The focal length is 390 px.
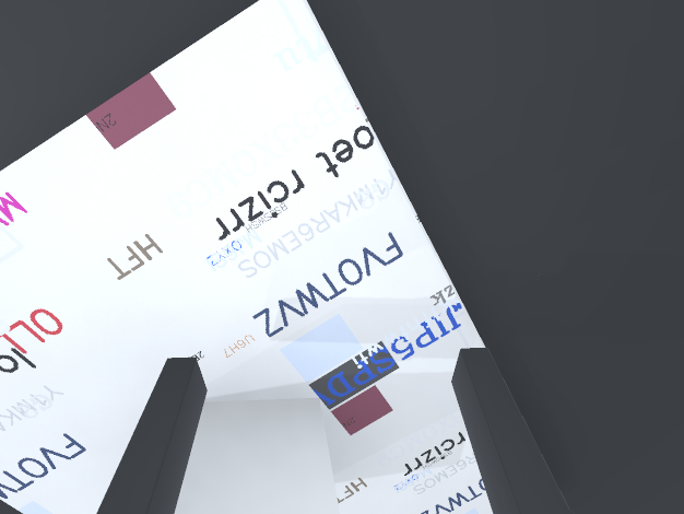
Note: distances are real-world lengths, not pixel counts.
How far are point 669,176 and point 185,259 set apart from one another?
171 millimetres

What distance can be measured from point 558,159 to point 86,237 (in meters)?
0.15

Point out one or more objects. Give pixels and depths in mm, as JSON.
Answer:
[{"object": "book", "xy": [230, 271], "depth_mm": 115}, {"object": "block", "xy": [259, 463], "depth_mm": 109}]

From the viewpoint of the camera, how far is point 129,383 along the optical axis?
0.400 feet

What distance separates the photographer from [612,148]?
0.14 meters

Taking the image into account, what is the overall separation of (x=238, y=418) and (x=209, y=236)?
0.06 metres

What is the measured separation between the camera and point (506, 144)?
0.13 meters

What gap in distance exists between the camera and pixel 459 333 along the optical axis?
5.42 inches

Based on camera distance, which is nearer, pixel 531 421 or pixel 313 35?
pixel 313 35

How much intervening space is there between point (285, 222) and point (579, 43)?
10.6cm

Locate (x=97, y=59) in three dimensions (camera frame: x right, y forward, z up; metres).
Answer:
(-0.063, 0.100, 0.051)

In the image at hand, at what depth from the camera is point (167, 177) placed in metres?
0.10

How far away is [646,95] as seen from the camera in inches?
5.13

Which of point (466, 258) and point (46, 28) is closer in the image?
point (46, 28)

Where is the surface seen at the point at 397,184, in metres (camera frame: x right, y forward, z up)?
(0.016, 0.114, 0.021)

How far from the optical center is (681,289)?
165 millimetres

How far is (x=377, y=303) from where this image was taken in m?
0.13

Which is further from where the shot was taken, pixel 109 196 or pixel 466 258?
pixel 466 258
